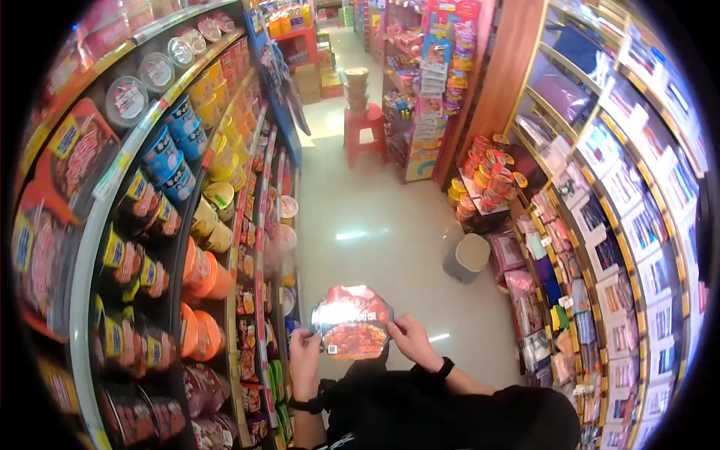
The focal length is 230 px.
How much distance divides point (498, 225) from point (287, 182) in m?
1.582

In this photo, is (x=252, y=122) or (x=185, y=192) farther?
(x=252, y=122)

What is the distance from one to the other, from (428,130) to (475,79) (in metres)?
0.459

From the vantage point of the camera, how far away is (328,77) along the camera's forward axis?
7.846 feet

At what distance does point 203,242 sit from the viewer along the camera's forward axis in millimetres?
609

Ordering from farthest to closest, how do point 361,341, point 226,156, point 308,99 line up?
point 308,99 > point 226,156 > point 361,341

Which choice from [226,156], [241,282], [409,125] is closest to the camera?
[226,156]

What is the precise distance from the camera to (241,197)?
85.3 cm

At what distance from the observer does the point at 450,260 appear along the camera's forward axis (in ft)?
4.735

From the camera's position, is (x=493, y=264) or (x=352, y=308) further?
(x=493, y=264)

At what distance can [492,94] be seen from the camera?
97.5cm

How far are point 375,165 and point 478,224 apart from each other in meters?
0.939

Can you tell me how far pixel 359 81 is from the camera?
1284mm

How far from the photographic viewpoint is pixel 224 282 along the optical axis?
2.010ft

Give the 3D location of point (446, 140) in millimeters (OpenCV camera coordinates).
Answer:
(563, -602, 1413)

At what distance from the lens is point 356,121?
1.512 meters

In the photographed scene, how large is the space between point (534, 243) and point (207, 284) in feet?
5.209

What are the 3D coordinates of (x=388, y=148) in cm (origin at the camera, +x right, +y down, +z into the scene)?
(20.4, -64.7, 176.6)

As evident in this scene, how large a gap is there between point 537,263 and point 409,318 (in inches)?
45.06

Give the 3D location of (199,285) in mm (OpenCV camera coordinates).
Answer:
(-461, 158, 516)

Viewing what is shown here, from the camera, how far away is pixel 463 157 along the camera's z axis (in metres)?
1.386

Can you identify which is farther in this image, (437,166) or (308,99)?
(308,99)

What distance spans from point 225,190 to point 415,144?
1.204 meters
